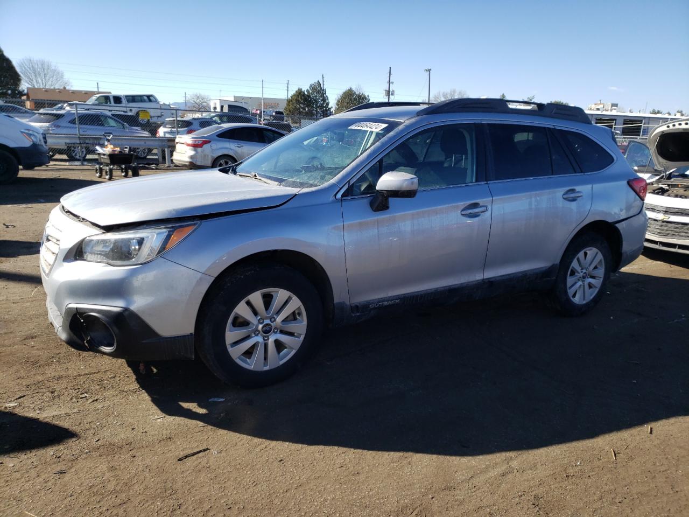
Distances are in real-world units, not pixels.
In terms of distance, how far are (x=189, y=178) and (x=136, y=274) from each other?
4.79ft

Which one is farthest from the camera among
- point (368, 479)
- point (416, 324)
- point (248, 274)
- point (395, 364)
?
point (416, 324)

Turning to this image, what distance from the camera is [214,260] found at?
3.24 metres

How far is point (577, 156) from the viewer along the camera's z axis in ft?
16.6

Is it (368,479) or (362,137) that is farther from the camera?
(362,137)

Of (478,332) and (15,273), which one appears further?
(15,273)

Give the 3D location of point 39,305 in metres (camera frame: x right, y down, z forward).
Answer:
(-2.79, 0.43, 4.92)

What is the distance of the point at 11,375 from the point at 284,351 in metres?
1.86

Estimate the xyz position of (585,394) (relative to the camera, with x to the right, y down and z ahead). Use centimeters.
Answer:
(171, 96, 381)

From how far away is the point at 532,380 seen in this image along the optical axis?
397cm

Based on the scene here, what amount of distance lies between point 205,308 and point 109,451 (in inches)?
36.9

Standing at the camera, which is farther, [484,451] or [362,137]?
[362,137]

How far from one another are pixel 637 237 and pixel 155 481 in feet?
16.1

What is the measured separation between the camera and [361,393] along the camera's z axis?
3652mm

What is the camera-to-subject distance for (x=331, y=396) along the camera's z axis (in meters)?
3.59

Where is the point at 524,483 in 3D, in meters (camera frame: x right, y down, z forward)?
(0.94, 1.18, 2.82)

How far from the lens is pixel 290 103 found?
60.0 meters

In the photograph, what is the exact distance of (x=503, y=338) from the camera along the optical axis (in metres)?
4.71

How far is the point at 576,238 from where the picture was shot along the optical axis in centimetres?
506

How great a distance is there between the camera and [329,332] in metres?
4.70

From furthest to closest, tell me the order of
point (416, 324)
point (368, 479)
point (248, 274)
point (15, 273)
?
1. point (15, 273)
2. point (416, 324)
3. point (248, 274)
4. point (368, 479)

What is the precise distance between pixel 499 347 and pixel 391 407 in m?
1.46

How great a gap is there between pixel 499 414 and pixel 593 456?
596 mm
